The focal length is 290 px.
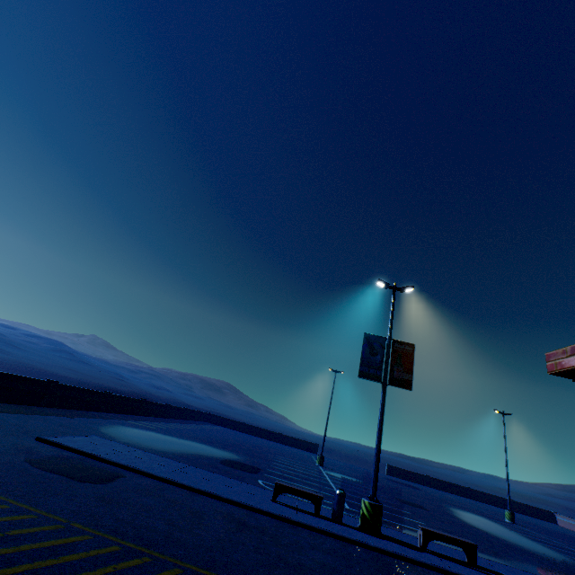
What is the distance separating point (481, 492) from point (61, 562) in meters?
58.4

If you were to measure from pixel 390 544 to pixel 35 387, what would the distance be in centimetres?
1955

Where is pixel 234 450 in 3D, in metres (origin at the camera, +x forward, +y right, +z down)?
(22.53, -4.12, 12.78)

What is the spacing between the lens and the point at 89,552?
15.3 feet

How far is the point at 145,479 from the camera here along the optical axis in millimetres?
9227

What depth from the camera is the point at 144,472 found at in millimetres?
9555

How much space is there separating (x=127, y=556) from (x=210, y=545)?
185 centimetres

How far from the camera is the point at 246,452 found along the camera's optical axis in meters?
23.5

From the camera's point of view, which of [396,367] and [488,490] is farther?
[488,490]

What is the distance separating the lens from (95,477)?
26.6 feet

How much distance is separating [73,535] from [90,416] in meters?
17.3

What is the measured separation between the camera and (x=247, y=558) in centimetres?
596

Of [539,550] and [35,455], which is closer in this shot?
[35,455]

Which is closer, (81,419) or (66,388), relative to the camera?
(81,419)

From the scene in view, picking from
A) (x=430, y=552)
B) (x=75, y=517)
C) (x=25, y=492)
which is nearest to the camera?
(x=75, y=517)

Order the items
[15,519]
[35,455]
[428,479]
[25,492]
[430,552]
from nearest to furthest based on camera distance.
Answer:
[15,519] → [25,492] → [35,455] → [430,552] → [428,479]

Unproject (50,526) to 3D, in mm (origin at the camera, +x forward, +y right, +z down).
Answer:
(5082, -4185, 4232)

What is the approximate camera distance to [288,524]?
8812 millimetres

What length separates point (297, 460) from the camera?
28641 millimetres

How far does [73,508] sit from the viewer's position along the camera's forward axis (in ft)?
19.5

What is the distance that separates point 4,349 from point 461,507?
54.9m

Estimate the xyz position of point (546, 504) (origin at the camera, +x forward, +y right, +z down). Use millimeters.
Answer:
(65812, 59334, 49668)

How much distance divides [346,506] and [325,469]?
51.2 ft
